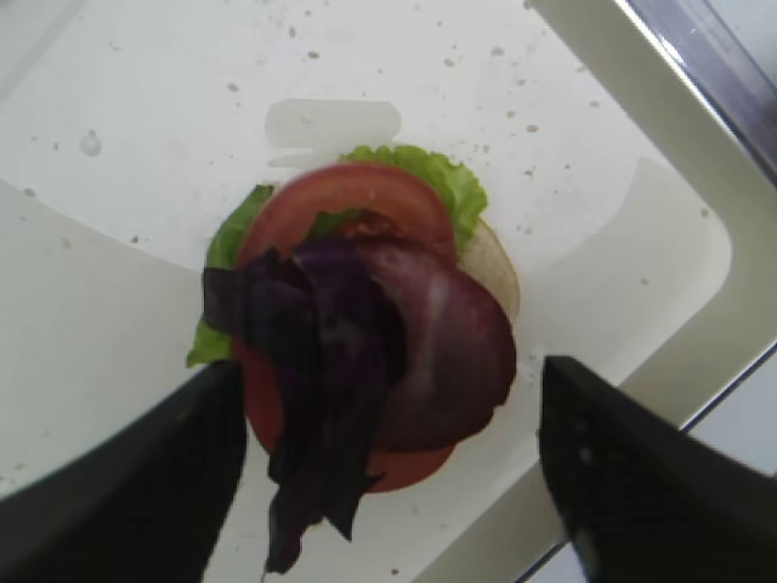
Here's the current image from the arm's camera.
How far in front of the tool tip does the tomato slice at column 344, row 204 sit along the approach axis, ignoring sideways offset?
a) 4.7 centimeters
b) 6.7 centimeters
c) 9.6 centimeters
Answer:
a) 4.7 centimeters
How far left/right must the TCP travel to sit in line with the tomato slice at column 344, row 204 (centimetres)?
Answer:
left by 1.2 centimeters
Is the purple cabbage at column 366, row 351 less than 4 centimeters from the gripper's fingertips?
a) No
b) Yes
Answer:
b) Yes
